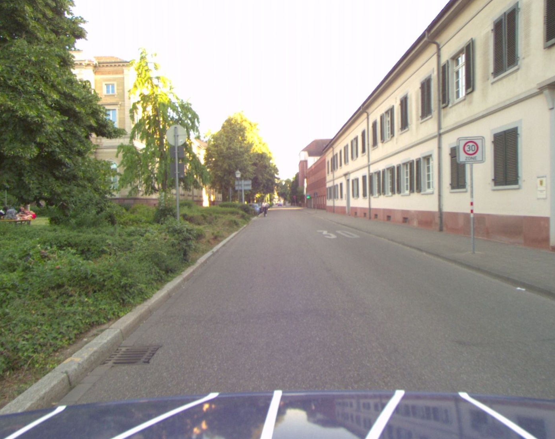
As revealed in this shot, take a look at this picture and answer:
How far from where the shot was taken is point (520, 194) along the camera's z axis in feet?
32.7

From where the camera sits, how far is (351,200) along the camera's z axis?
3304cm

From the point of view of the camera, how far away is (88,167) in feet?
39.1

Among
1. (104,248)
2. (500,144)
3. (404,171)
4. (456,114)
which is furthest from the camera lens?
(404,171)

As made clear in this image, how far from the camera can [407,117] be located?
1863 cm

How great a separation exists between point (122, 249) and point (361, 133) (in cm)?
2417

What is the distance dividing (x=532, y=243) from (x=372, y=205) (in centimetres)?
1651

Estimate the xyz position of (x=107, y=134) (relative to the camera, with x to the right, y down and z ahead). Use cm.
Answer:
(-515, -257, 1085)

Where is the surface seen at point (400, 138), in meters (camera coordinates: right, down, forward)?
(6.71, -4.42, 19.67)

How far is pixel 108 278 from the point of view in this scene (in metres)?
5.37

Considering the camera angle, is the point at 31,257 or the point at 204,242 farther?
the point at 204,242

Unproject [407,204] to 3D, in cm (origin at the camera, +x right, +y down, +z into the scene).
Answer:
(678, -77, 1880)

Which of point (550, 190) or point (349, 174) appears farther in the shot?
point (349, 174)

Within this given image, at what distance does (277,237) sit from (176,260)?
28.8ft

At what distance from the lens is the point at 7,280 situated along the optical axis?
5.30m

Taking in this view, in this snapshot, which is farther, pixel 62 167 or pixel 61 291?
pixel 62 167

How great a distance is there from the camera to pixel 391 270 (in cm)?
868

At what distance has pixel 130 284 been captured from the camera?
552 centimetres

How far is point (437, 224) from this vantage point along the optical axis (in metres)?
15.4

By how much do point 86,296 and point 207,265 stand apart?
16.4 ft

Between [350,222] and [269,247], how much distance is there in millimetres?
13767

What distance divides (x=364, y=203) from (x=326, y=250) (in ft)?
56.3

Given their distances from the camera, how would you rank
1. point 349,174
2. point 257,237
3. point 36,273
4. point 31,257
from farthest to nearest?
point 349,174, point 257,237, point 31,257, point 36,273
